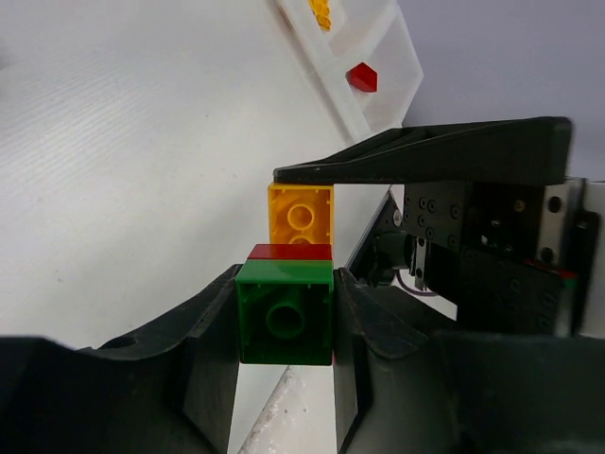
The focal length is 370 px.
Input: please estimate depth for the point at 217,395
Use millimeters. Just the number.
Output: 101
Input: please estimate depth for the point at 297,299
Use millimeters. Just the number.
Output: 122
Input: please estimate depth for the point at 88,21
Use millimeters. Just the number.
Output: 293
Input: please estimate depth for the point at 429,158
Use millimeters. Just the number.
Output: 152
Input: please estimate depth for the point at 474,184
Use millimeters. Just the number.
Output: 173
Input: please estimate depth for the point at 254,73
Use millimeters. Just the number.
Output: 427
